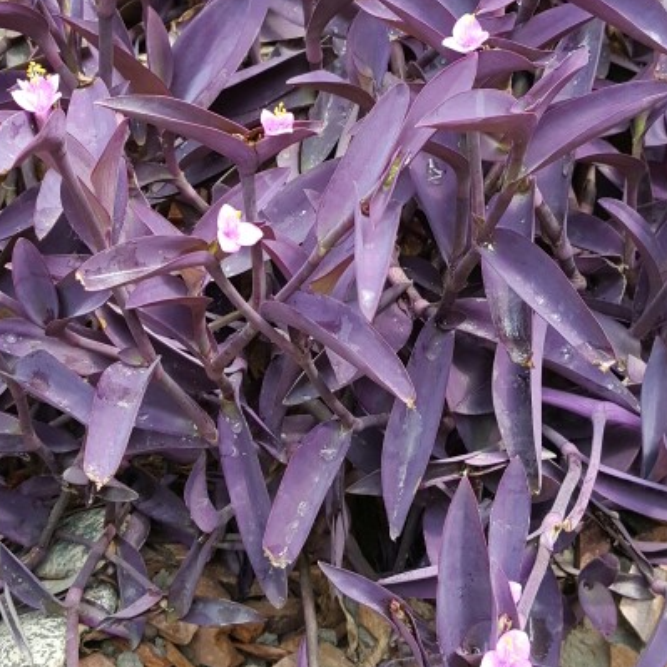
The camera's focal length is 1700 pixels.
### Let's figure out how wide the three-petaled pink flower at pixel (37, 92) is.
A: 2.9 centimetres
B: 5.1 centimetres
A

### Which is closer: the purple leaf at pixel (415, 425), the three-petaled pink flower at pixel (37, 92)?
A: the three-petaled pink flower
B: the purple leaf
A

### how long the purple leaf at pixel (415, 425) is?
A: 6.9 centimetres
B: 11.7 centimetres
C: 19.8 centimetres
B

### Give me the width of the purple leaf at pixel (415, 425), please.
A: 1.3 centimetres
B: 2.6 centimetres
B

